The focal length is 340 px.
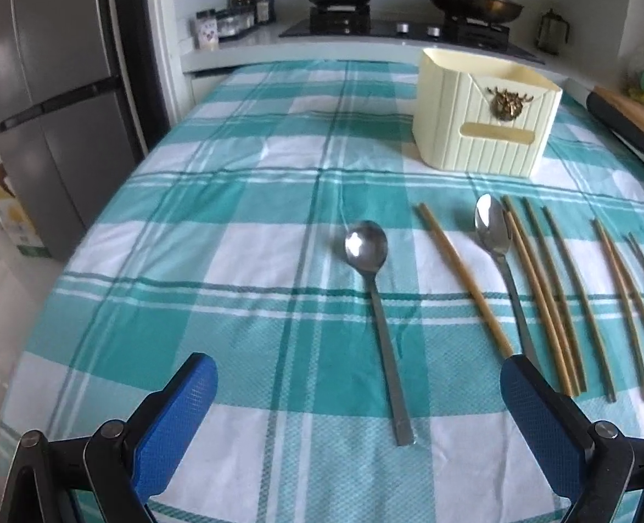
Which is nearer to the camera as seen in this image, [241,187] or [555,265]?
[555,265]

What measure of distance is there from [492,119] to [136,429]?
394 millimetres

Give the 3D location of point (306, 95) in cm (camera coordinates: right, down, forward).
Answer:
(-3.4, -29.6, 55.7)

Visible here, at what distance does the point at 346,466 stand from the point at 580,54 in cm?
135.6

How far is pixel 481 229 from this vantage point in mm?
285

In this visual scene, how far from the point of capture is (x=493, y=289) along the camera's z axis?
24.9 cm

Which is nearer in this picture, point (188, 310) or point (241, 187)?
point (188, 310)

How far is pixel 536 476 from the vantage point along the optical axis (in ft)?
0.476

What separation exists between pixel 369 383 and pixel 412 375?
2.9cm

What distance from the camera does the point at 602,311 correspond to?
0.223 meters

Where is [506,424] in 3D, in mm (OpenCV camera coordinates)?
(114, 105, 174)

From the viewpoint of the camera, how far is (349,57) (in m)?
0.703

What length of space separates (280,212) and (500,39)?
0.970m

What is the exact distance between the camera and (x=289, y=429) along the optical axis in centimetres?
18.6

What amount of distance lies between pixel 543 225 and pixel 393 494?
0.298 meters

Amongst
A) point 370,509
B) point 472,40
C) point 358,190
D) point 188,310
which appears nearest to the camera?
point 370,509

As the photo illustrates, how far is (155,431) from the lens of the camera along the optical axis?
0.071 m

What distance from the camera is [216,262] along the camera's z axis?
28.6cm

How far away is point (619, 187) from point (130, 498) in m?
0.593

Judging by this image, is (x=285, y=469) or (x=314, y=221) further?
(x=314, y=221)

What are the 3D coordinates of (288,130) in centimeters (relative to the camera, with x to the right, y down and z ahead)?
(-5.0, -18.3, 45.3)

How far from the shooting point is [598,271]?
25.5 centimetres

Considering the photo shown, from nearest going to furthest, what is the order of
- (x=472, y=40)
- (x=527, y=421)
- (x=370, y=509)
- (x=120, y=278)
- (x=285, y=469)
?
(x=527, y=421) < (x=370, y=509) < (x=285, y=469) < (x=120, y=278) < (x=472, y=40)
